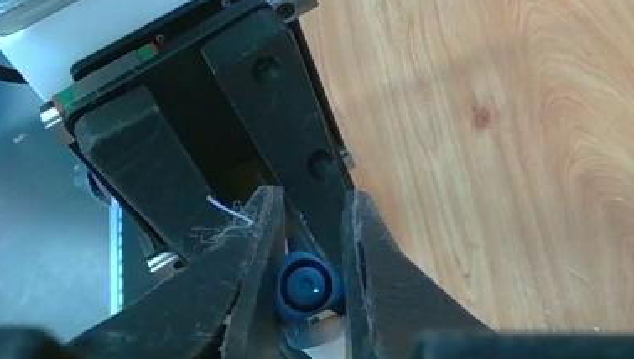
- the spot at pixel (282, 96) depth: 7.4 inches
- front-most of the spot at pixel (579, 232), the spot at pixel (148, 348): the spot at pixel (148, 348)
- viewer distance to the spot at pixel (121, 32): 7.4 inches
